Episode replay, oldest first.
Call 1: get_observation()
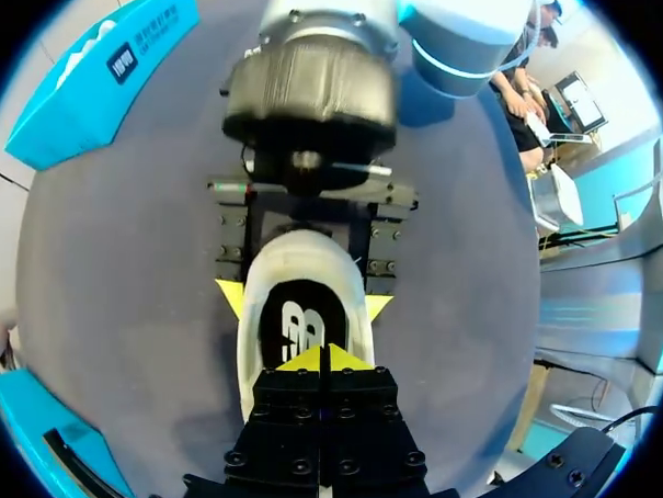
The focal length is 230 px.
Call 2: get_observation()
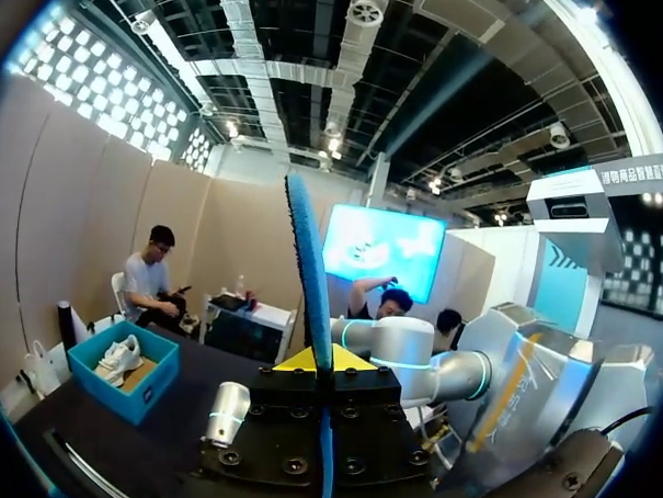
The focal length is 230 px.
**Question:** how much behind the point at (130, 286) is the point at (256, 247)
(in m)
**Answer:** 1.257 m farther.

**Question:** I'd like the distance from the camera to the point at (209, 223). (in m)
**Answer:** It's about 2.458 m away.

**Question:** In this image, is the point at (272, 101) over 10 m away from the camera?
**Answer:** No

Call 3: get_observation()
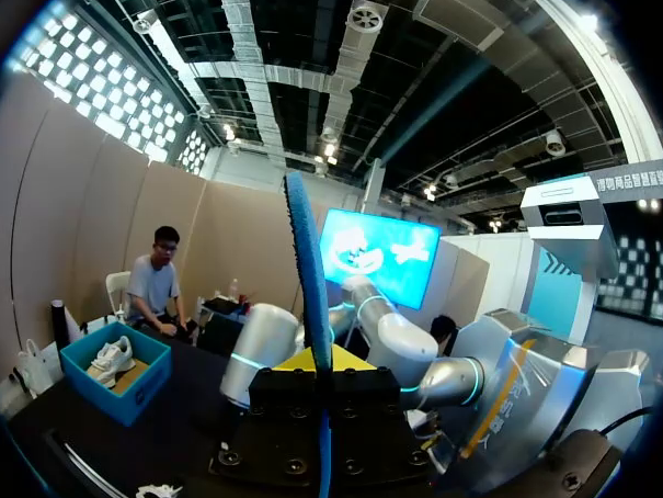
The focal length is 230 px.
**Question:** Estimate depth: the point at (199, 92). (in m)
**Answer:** Roughly 4.032 m.

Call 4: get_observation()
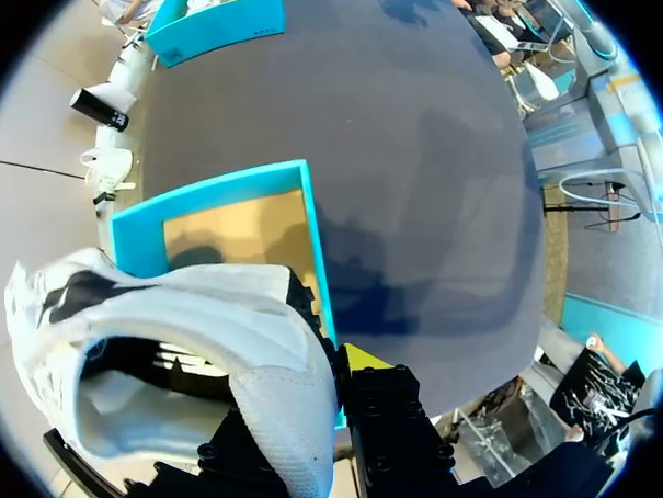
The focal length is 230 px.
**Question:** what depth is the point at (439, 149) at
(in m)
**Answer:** Roughly 0.406 m from the viewpoint.

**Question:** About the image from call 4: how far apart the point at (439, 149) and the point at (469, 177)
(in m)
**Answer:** roughly 0.089 m

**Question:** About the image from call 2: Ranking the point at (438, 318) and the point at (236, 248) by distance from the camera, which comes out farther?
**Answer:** It's the point at (236, 248).

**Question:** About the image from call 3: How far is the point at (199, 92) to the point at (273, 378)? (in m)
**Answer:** Straight line: 6.396 m.

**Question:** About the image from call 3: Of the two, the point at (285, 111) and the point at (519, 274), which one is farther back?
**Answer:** My answer is the point at (285, 111).

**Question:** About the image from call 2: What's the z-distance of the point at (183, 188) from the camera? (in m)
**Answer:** Estimated at 2.240 m.

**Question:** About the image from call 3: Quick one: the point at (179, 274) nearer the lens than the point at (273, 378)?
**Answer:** No

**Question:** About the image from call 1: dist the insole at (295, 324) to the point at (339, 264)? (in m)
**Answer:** That's roughly 0.048 m.

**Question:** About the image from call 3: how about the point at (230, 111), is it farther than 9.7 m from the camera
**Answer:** No

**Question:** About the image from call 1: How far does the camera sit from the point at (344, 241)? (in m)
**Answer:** Maybe 0.208 m.

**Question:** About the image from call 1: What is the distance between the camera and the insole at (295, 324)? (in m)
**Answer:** Somewhere near 0.136 m.

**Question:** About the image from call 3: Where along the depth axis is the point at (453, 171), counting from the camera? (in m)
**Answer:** About 5.393 m from the camera.

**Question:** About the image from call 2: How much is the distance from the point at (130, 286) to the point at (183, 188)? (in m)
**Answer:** Just about 1.488 m.

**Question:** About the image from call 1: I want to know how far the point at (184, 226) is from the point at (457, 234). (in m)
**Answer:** Approximately 0.282 m.

